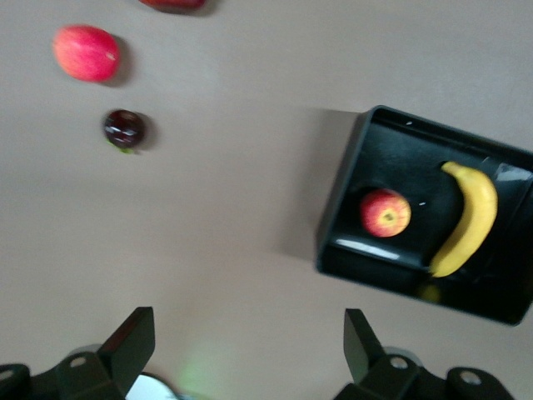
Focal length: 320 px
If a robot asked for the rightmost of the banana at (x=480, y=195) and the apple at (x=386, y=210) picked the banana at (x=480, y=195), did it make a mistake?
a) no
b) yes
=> a
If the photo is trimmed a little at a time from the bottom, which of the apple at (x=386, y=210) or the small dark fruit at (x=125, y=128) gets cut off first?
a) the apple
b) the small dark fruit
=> a
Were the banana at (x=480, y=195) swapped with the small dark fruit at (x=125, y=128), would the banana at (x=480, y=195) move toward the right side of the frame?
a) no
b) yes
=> a
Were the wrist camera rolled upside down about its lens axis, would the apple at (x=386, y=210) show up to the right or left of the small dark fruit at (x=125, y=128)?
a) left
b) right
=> a
